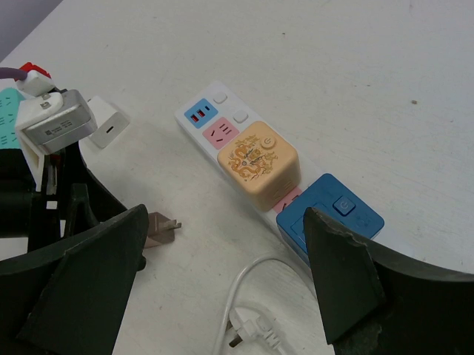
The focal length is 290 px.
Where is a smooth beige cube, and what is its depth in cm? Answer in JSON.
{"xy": [259, 159], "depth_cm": 25.1}
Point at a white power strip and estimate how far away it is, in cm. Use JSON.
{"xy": [227, 115], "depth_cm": 35.2}
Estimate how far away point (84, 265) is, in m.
0.090
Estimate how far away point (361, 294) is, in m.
0.084
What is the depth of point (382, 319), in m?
0.072
